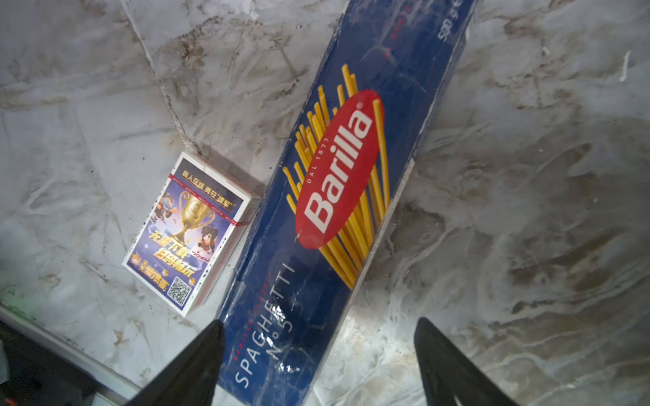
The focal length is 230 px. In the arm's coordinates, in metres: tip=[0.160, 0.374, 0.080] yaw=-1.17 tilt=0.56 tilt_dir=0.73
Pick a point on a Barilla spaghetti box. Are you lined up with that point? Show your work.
Barilla spaghetti box: at (338, 196)
Where the gripper would land: (326, 308)
Gap right in the image ≈ 0.006 m
Gap up in the image ≈ 0.054 m
Image right, in the arm's axes = (cos(yaw), sin(yaw)) = (cos(-1.17), sin(-1.17)) = (0.390, -0.921)
Image up, in the arm's axes = (-sin(yaw), cos(yaw)) = (0.921, 0.390)
Move = gap right × image right + gap up × image up = 0.006 × (0.390, -0.921) + 0.054 × (0.921, 0.390) = (0.052, 0.016) m
Target = tip + move = (0.160, 0.374) + (0.052, 0.016) = (0.212, 0.390) m
Distance to move = √(0.052² + 0.016²) = 0.054 m
Lined up (within 0.02 m)? 0.054 ≥ 0.02, so no
